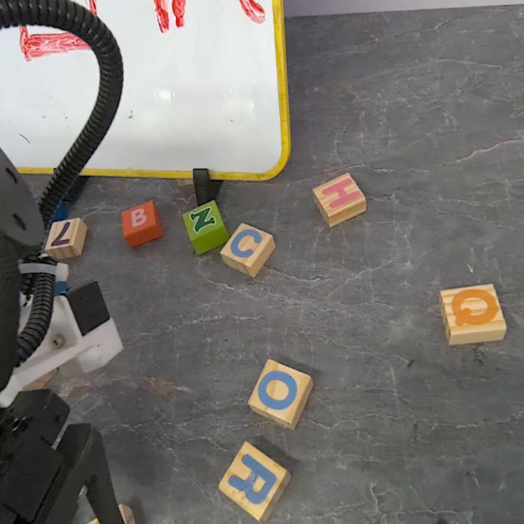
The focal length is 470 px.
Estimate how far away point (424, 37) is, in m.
0.44
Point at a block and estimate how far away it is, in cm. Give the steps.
Position in the image: (252, 484)
Edge pixels: (230, 465), (277, 499)
Apparent span = √((277 - 230)² + (499 - 465)²) = 58 px
Physical span ≈ 3.1 cm
Distance from the camera = focal length × physical span / apparent span = 470 × 3.1 / 58 = 25.1 cm
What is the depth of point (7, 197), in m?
0.14
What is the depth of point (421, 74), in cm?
41.5
